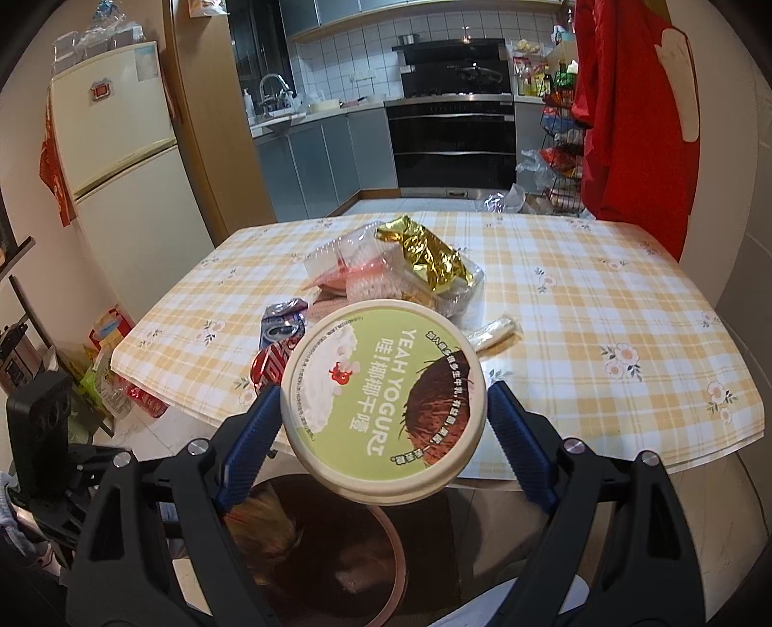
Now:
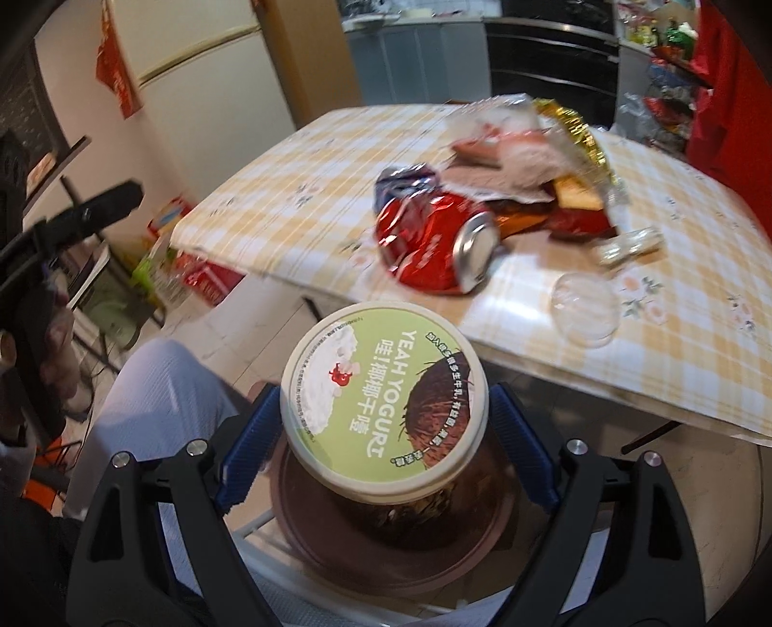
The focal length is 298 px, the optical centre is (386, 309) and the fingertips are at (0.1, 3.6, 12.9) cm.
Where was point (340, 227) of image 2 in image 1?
[235, 366]
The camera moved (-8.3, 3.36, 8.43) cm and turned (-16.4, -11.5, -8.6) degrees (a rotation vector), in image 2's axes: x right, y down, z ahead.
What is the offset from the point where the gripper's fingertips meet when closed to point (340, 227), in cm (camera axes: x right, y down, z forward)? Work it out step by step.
In image 1: (235, 366)
Lens distortion: too large to triangulate
Estimated depth ≈ 33.3 cm
Right of the camera ≈ -5.3 cm
Down from the camera ≈ -9.4 cm
Offset = (right, down, depth) - fingertips = (-5.3, -9.4, 33.3) - (0.1, 3.6, 12.9) = (-5.4, -13.0, 20.4) cm
Would the fingertips close on that exact spot? no
